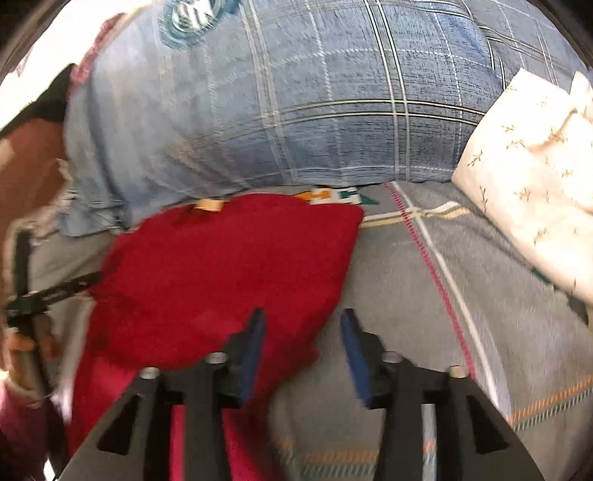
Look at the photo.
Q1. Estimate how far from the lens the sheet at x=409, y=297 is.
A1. 6.1in

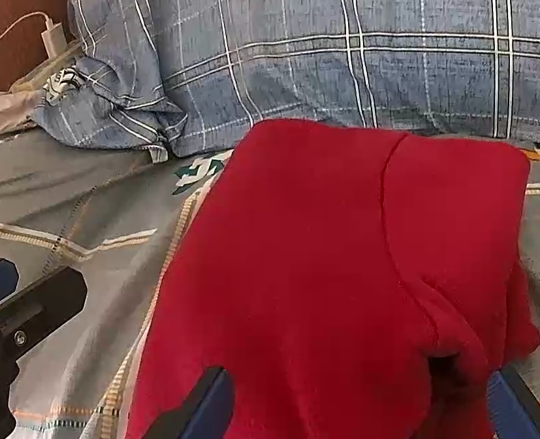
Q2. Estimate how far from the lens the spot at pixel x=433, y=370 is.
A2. 5.2in

